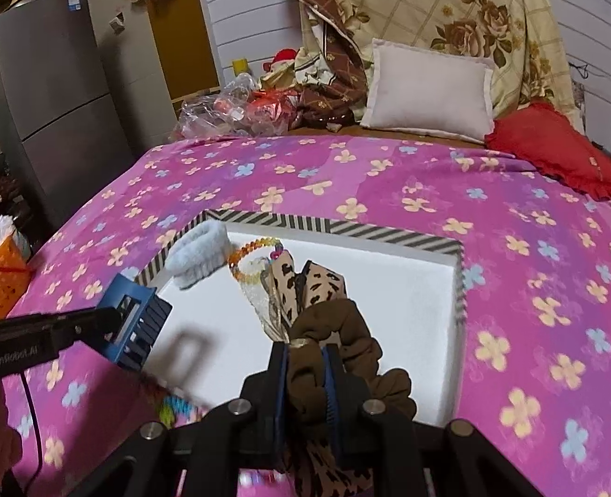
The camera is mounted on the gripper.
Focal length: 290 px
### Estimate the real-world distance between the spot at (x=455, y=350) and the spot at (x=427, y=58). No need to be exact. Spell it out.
Ninety-three centimetres.

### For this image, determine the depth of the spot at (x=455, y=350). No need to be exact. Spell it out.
Nineteen centimetres.

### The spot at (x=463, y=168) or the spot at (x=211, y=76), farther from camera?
The spot at (x=211, y=76).

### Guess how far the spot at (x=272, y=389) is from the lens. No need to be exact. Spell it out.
Eight centimetres.

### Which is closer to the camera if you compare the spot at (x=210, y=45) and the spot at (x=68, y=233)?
The spot at (x=68, y=233).

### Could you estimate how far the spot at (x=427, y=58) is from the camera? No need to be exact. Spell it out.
Seventy-two centimetres.

